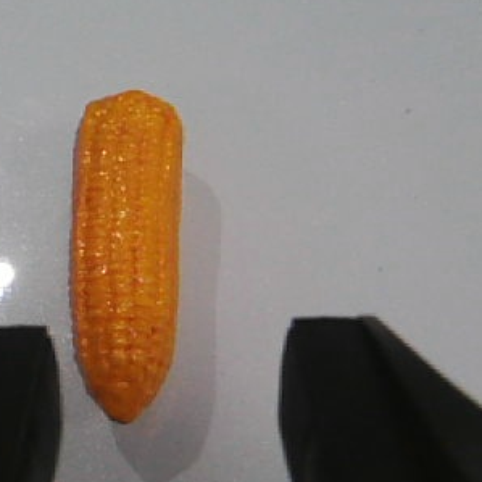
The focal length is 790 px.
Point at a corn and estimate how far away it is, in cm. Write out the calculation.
Position in the image: (129, 134)
Opposite edges: (120, 421), (130, 91)
Size in pixels = √((130 − 120)² + (421 − 91)²) = 330 px
Physical size ≈ 13.4 cm
Distance from the camera = focal length × physical size ÷ size in pixels = 790 × 13.4 ÷ 330 = 32.1 cm
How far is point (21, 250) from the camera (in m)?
0.34
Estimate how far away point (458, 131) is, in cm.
35.9
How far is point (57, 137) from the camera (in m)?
0.38
